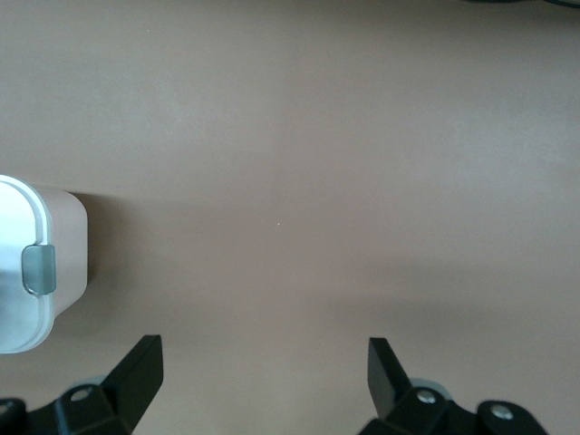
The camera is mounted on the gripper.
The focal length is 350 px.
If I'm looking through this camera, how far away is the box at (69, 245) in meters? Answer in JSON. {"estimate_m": 0.528}
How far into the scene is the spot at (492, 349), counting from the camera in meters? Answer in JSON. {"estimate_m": 0.626}
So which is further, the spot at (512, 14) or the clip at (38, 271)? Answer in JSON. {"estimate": "spot at (512, 14)"}
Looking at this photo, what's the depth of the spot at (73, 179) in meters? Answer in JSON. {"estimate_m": 0.585}
